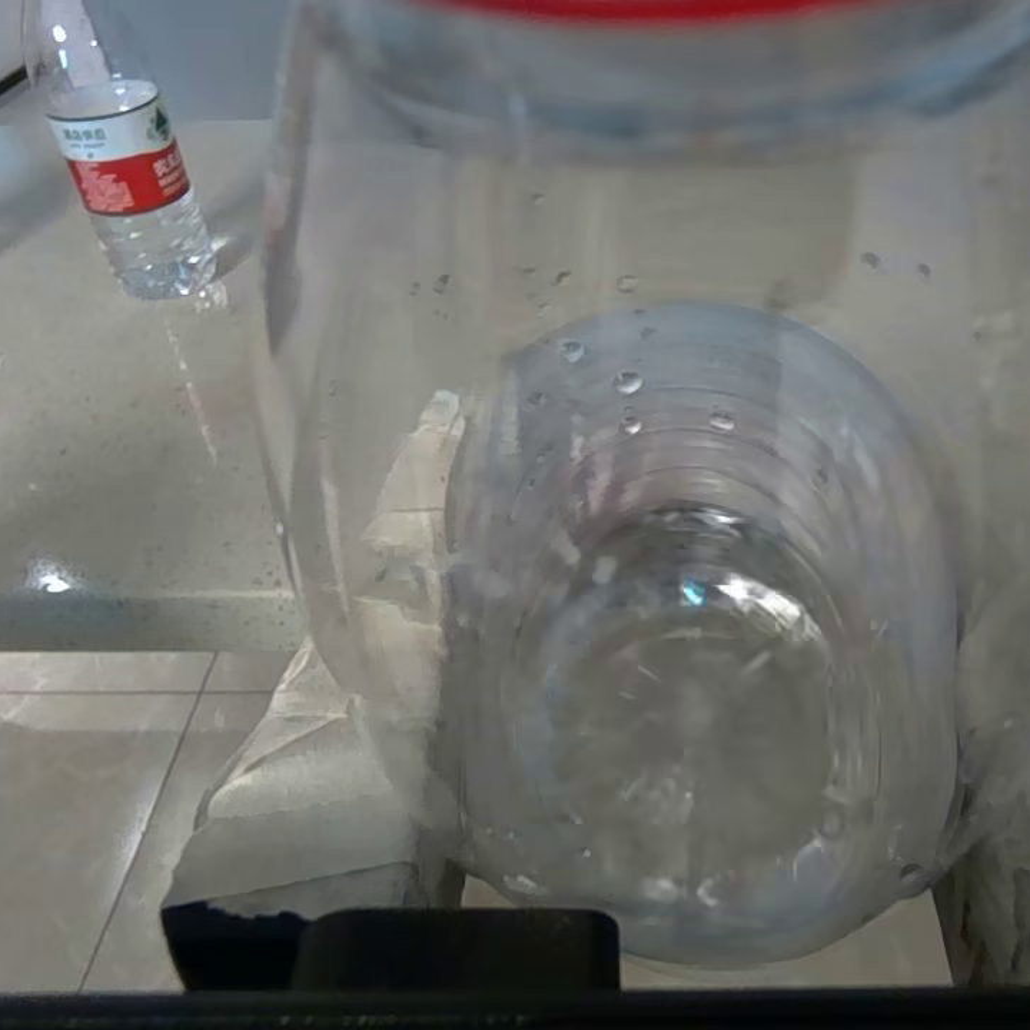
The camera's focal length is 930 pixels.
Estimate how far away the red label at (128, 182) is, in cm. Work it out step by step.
Real span ≈ 6.0 cm
Edges: (79, 191), (184, 172)
Span in the image = √((184 − 79)² + (191 − 172)²) = 107 px
Depth = focal length × real span / span in the image = 930 × 6.0 / 107 = 52.1 cm
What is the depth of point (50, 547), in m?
0.418
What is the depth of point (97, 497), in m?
0.445
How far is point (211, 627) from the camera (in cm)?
40.4
